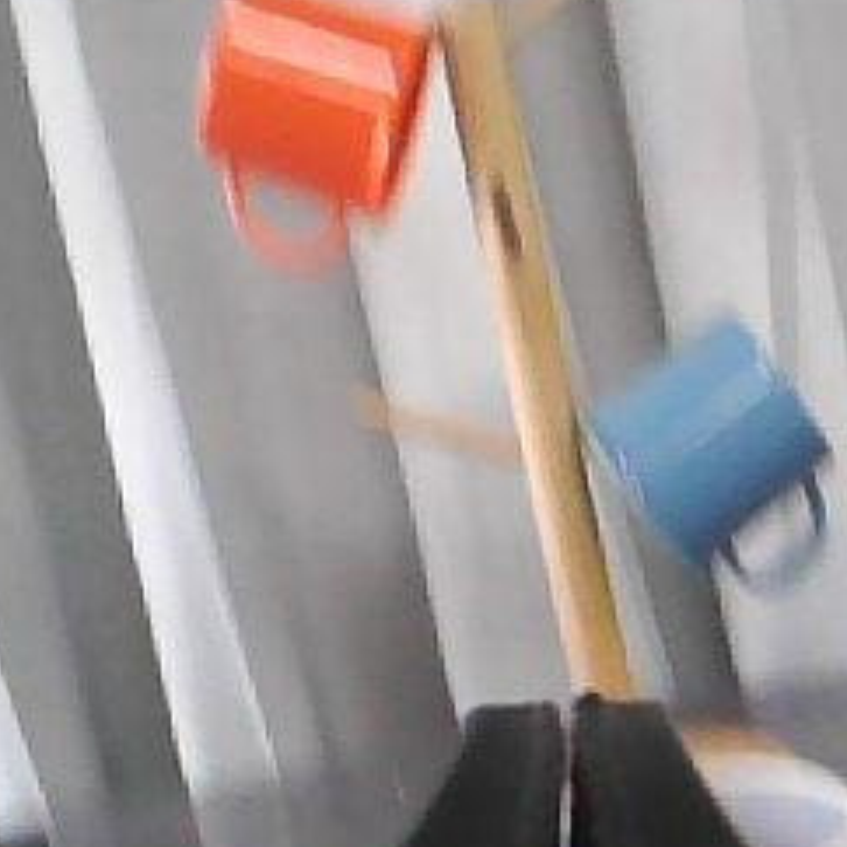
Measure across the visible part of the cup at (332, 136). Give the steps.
Physical size ≈ 7.3 cm
Edges: (202, 94), (405, 161)
Size in pixels = √((405 - 202)² + (161 - 94)²) = 214 px
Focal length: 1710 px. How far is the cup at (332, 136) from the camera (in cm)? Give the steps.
Depth = focal length · physical size / size in pixels = 1710 · 7.3 / 214 = 58.3 cm
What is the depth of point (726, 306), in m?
0.754
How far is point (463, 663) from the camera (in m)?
0.836
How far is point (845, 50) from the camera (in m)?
0.726
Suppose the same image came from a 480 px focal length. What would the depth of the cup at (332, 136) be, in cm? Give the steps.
Depth = focal length · physical size / size in pixels = 480 · 7.3 / 214 = 16.4 cm
